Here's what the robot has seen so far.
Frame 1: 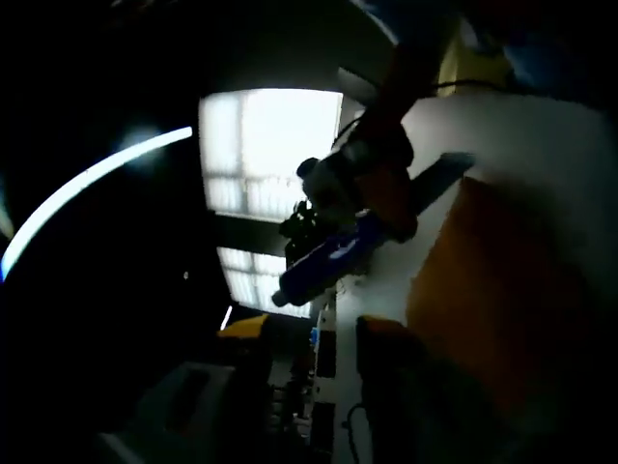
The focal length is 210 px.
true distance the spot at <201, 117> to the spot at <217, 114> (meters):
0.28
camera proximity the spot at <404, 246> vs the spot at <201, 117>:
spot at <404, 246>
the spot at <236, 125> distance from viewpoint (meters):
2.23
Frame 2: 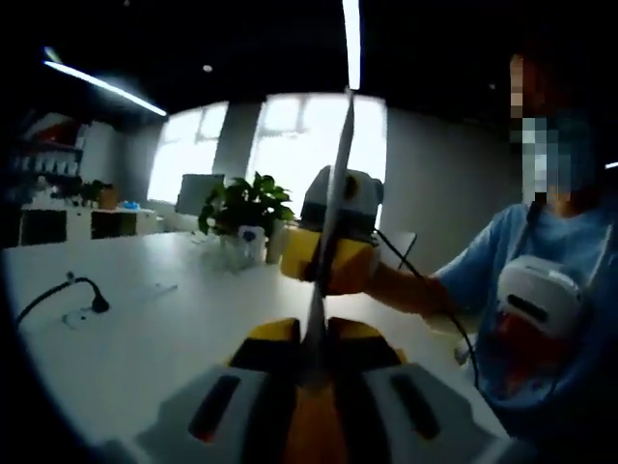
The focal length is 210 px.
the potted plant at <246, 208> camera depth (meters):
0.78
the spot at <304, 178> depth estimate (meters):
2.57
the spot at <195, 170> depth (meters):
2.80
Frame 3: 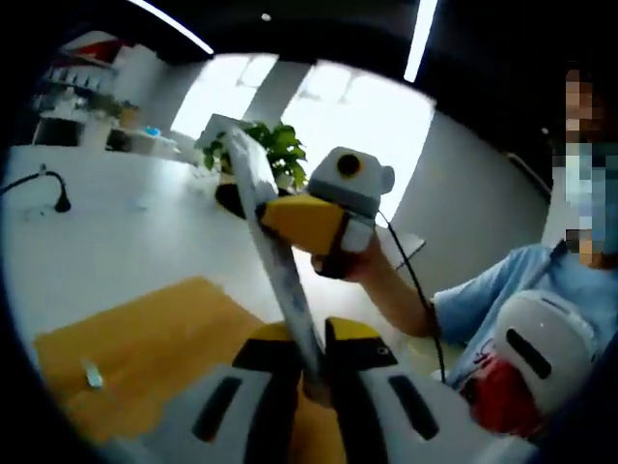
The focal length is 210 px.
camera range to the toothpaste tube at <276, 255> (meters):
0.10
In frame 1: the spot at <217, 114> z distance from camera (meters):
2.15
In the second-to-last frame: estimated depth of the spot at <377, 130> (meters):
2.40
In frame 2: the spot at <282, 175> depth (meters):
2.61
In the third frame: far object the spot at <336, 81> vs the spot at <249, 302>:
spot at <336, 81>
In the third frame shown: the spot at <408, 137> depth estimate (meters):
2.15
